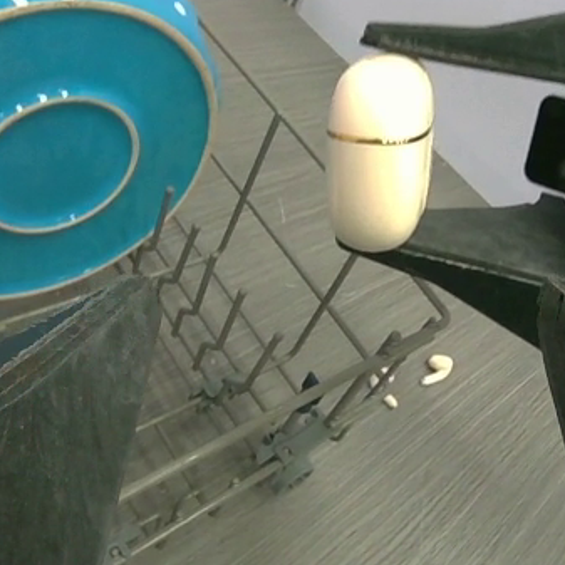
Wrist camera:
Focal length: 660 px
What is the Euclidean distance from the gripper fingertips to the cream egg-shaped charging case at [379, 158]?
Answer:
3.3 cm.
